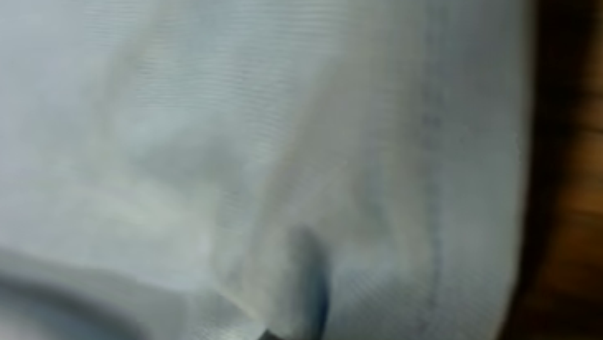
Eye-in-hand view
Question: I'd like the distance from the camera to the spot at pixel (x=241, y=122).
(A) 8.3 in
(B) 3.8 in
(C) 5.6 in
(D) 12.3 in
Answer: (B) 3.8 in

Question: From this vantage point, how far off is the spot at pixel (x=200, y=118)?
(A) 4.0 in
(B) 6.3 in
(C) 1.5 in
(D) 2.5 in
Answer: (A) 4.0 in

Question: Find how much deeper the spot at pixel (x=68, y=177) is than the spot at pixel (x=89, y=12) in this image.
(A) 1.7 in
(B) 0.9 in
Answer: (B) 0.9 in

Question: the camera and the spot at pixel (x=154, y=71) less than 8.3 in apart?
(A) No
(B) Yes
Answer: (B) Yes

